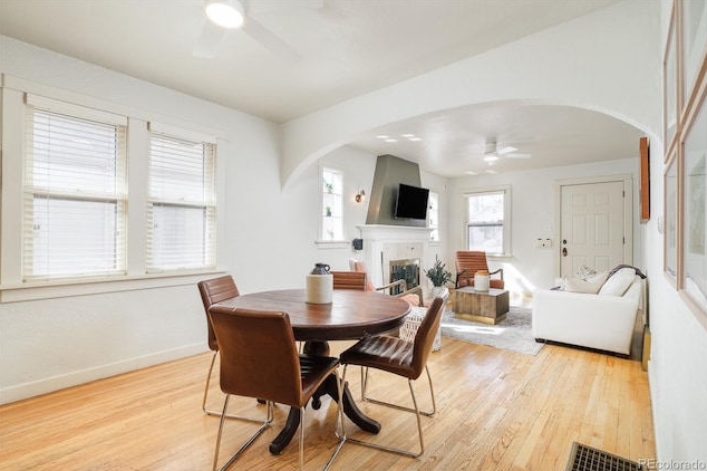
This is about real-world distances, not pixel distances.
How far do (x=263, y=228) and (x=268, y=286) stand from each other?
683 millimetres

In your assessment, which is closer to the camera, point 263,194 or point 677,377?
point 677,377

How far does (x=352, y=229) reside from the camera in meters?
5.23

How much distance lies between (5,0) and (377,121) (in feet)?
8.37

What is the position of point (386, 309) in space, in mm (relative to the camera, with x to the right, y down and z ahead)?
(193, 434, 2012)

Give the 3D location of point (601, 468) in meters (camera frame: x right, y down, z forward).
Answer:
(1.27, 1.19, 1.76)

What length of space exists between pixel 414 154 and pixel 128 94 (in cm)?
390

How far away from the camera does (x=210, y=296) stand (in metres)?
2.33

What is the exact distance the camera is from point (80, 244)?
2.77m

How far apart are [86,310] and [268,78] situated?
2.43m

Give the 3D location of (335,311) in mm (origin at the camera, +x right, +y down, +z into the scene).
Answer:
(-104, 433, 1948)

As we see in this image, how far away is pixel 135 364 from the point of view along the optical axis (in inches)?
119

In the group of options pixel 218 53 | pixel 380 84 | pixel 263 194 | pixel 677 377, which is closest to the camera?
pixel 677 377

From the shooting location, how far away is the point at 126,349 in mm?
2981

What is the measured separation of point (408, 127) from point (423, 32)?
74.4 inches

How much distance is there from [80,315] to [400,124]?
3098 mm

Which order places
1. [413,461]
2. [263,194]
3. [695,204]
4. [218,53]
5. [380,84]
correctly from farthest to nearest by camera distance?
1. [263,194]
2. [380,84]
3. [218,53]
4. [413,461]
5. [695,204]

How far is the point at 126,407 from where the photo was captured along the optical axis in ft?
7.79

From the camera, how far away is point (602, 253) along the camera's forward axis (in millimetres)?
5956

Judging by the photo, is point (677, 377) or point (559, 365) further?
point (559, 365)

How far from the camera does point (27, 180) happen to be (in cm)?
250

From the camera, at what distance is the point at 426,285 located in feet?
21.4

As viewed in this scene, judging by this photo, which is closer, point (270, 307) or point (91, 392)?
point (270, 307)
